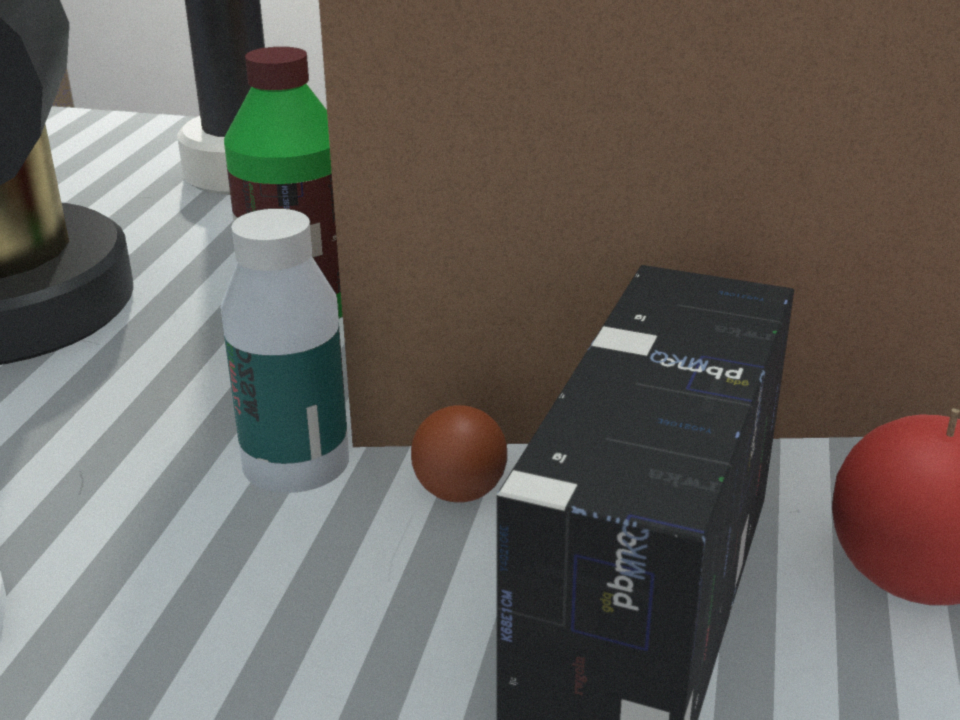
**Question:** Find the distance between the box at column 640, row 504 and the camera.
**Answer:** around 322 millimetres

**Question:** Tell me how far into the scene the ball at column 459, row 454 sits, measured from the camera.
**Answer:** around 462 millimetres

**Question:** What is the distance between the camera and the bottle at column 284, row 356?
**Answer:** around 460 millimetres

